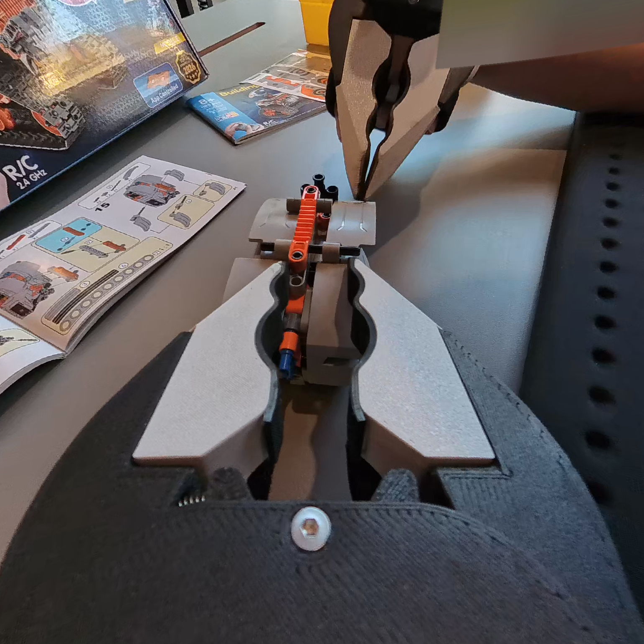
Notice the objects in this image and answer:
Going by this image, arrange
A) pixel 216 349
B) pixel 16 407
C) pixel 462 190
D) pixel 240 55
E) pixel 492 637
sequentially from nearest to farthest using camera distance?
pixel 492 637, pixel 216 349, pixel 16 407, pixel 462 190, pixel 240 55

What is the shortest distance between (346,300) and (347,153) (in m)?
0.098

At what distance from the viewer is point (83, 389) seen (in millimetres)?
189

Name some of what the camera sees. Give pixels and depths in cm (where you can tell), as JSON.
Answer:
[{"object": "black studded mat", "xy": [637, 328], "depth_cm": 17.0}, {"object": "small blue leaflet", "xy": [258, 109], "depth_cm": 36.0}, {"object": "grey-and-orange brick model", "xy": [313, 239]}]

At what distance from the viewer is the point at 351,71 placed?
18.1 centimetres

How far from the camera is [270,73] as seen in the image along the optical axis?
1.368ft

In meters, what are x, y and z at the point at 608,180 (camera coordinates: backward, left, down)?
(-0.236, -0.208, -0.105)

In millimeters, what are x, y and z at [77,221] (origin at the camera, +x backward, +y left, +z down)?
(-265, 198, -84)

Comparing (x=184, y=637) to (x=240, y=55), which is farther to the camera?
(x=240, y=55)

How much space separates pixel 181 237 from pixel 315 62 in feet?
1.189

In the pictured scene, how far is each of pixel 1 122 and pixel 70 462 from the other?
0.312m

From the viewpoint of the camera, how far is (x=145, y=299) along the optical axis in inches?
8.72

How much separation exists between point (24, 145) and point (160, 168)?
0.316 ft

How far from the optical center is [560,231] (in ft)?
0.725

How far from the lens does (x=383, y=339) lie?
0.092 meters

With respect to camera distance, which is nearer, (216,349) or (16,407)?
(216,349)

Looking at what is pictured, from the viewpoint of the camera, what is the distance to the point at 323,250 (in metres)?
0.154

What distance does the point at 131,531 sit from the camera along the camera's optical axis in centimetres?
5.3
